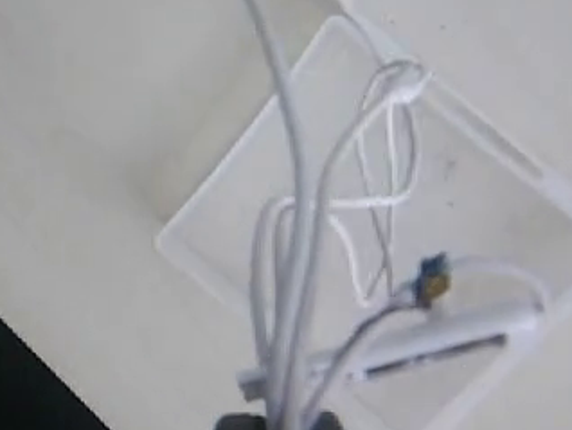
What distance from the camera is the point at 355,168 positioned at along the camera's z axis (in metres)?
0.284

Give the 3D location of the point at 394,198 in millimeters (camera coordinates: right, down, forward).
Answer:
(34, -5, 279)

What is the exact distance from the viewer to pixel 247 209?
29.6 centimetres

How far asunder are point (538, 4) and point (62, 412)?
270mm

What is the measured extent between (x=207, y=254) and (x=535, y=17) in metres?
0.128

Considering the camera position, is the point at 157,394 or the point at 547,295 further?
the point at 157,394

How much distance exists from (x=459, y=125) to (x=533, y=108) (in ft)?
0.072

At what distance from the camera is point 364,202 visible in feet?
0.922

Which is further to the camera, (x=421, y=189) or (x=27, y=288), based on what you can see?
(x=27, y=288)

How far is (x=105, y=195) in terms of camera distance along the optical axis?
310 millimetres

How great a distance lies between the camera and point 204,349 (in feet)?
1.003

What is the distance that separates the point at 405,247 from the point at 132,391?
0.112 m

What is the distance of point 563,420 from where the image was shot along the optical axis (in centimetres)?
27.6

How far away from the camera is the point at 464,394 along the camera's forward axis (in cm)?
28.3

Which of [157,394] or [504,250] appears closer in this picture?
[504,250]

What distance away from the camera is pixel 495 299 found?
277mm

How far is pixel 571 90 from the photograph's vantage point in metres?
0.265

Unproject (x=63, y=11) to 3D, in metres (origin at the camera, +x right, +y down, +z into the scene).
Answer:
(-0.077, -0.070, 0.307)

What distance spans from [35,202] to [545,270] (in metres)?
0.176

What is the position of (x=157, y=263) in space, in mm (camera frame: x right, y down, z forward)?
(-45, 17, 307)

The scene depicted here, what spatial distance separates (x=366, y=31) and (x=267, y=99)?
3.9cm
